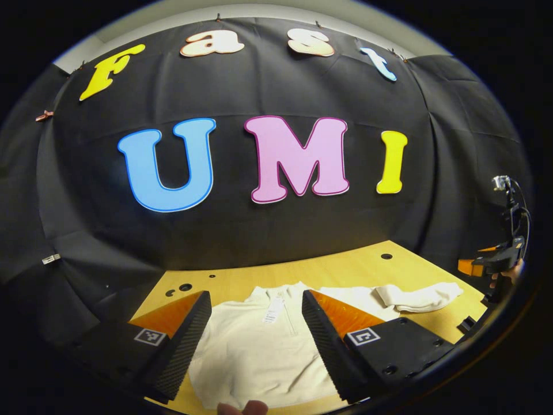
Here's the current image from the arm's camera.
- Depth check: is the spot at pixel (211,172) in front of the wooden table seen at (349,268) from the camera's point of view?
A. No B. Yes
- B
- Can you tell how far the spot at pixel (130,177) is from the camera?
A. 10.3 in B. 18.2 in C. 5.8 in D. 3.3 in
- B
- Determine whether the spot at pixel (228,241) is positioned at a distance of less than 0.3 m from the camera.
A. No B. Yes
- A
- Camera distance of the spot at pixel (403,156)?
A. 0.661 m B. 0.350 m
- A
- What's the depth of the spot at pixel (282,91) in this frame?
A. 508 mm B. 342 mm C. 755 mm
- A
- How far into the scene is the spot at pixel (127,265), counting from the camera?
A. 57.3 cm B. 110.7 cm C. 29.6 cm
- A
